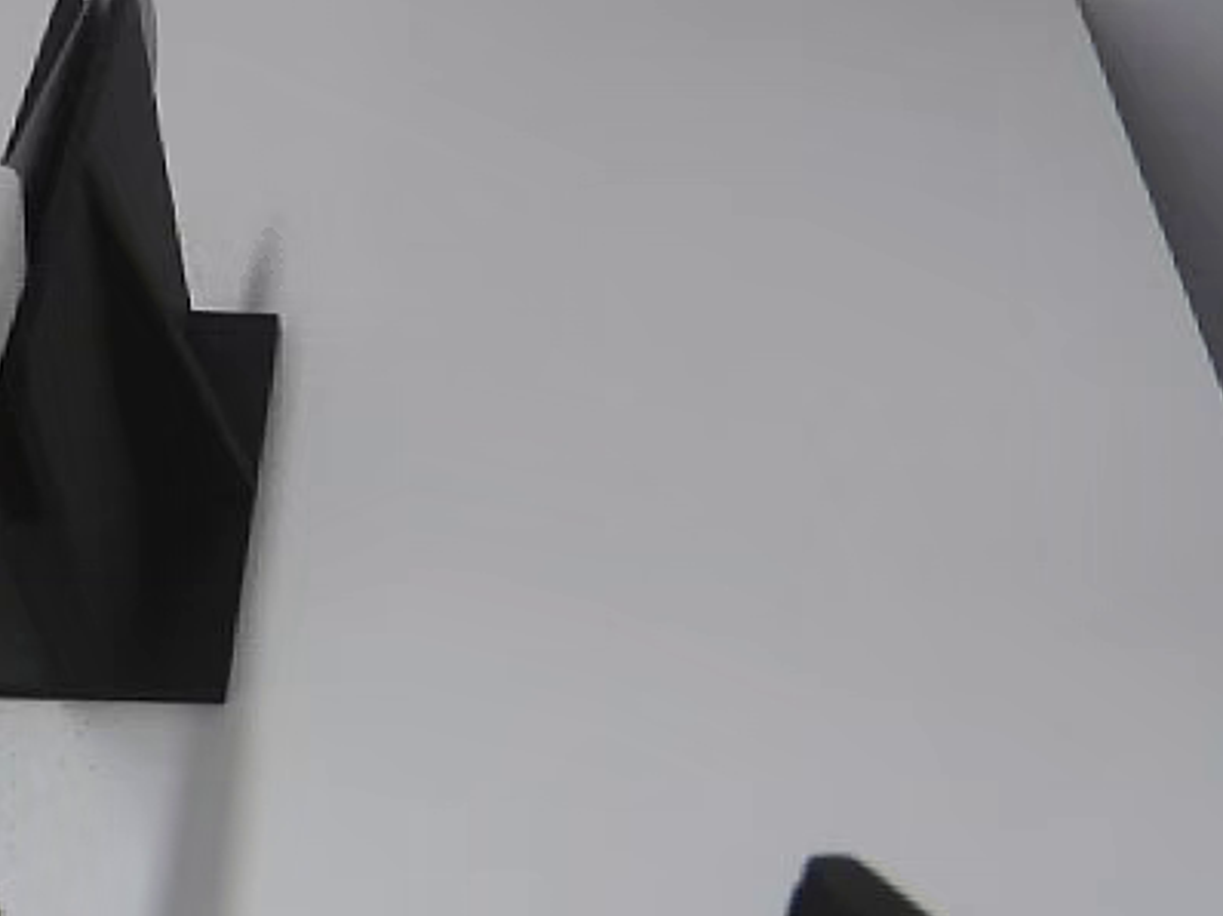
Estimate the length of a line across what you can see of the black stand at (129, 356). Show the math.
Real span ≈ 17.1 cm
Opposite edges: (91, 699), (156, 122)
Apparent span = √((156 − 91)² + (699 − 122)²) = 581 px
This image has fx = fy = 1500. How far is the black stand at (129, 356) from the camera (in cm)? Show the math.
Depth = focal length × real span ÷ apparent span = 1500 × 17.1 ÷ 581 = 44.1 cm
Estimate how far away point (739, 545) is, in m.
0.45
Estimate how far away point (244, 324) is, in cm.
50.4
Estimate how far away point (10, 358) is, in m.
0.33
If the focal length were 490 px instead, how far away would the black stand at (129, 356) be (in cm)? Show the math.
Depth = focal length × real span ÷ apparent span = 490 × 17.1 ÷ 581 = 14.4 cm
